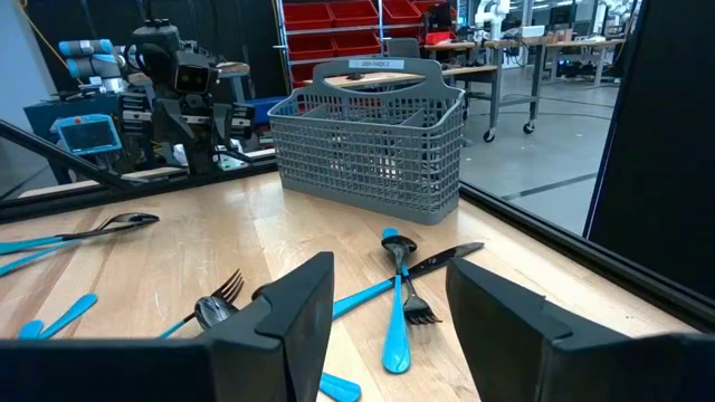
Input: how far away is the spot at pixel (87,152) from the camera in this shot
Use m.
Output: roughly 2.315 meters
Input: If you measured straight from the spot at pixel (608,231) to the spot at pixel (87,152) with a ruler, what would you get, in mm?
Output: roughly 2938 millimeters
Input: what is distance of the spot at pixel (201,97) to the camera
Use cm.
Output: roughly 52.9 centimeters
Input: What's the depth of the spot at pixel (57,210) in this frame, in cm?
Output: roughly 62.1 centimeters
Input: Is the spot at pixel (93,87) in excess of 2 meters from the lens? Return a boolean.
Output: true
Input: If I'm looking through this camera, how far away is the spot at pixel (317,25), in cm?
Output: roughly 420.6 centimeters
